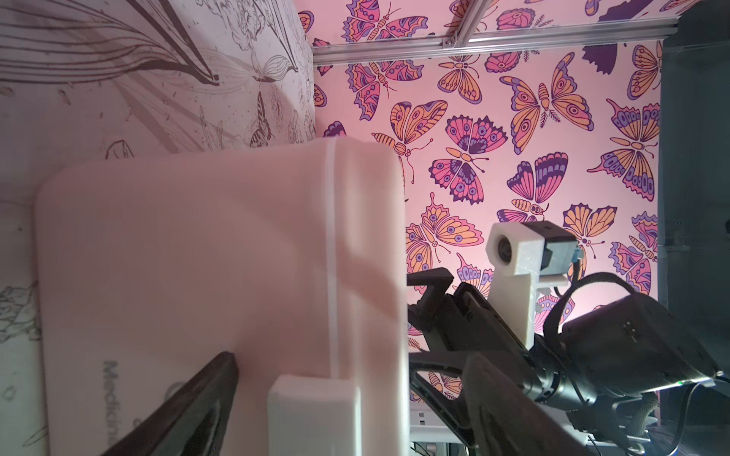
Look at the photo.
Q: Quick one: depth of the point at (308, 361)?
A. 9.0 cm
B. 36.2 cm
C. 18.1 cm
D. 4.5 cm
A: A. 9.0 cm
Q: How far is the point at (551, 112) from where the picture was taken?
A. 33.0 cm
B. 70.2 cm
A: B. 70.2 cm
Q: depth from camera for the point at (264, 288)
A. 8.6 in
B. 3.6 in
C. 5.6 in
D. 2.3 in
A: B. 3.6 in
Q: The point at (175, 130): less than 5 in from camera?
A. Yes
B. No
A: B. No
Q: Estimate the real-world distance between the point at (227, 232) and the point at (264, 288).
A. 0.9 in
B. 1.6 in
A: A. 0.9 in
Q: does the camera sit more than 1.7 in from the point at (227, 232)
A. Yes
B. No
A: A. Yes
